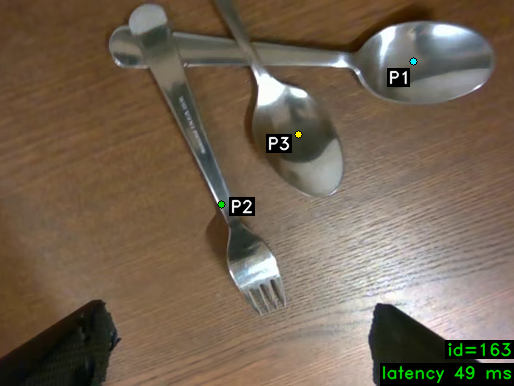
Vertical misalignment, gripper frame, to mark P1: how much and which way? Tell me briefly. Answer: Jog 5.8 cm up.
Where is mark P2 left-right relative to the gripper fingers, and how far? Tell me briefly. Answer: That's 1.1 cm left.
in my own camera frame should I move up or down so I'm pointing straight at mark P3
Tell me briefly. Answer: In the picture, up.
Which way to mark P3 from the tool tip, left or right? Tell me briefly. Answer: It's right for mark P3.
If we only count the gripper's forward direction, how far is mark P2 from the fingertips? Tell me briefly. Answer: Approx. 10.6 cm.
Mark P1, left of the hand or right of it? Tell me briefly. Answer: From what I can see, right.
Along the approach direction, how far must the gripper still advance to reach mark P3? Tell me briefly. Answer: 10.1 cm or so.
